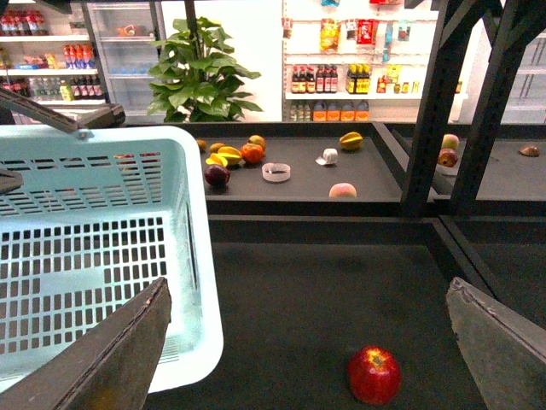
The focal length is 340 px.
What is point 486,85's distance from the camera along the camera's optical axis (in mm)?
725

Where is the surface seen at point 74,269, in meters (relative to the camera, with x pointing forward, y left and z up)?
(0.486, 0.287, -0.087)

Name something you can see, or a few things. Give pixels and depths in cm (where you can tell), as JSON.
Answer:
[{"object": "dark table", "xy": [324, 274]}, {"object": "mango", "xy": [229, 155], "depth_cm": 126.1}, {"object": "raised shelf", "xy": [299, 184], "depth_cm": 114.4}, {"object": "apple", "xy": [374, 374], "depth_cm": 48.3}]

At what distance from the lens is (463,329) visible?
9.1cm

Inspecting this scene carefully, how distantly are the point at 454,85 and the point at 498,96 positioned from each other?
0.346ft

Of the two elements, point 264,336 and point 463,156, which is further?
point 463,156

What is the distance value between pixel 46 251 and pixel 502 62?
89.4 centimetres

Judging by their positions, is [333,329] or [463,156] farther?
[463,156]

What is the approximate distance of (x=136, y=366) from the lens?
0.263 feet

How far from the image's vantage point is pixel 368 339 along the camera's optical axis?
0.61 meters

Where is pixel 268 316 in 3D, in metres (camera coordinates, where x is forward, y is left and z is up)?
(0.659, 0.010, -0.208)

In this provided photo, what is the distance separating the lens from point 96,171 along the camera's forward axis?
16.46 inches

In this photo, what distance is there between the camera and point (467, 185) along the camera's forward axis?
824 mm

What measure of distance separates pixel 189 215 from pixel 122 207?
207mm

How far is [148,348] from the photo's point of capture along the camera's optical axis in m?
0.09

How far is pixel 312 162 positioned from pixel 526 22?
0.77 m

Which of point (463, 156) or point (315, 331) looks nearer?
point (315, 331)

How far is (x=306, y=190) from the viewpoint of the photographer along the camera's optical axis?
1.11m
